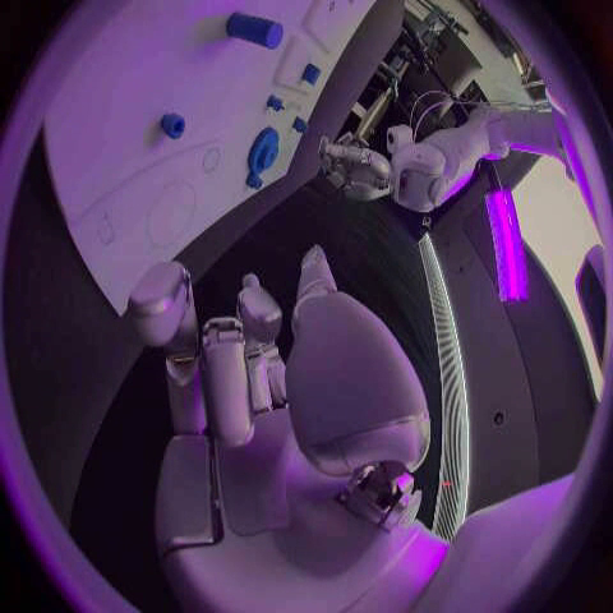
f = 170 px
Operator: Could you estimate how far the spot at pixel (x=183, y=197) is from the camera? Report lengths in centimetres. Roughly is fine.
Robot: 14 cm
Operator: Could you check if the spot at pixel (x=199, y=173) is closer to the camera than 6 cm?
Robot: nope
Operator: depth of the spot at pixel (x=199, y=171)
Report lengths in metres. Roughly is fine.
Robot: 0.14 m
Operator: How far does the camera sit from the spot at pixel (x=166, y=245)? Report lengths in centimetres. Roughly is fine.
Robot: 15 cm
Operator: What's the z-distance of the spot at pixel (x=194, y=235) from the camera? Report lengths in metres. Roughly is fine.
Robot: 0.20 m
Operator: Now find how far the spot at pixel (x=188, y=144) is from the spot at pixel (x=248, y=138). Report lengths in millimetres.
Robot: 97 mm
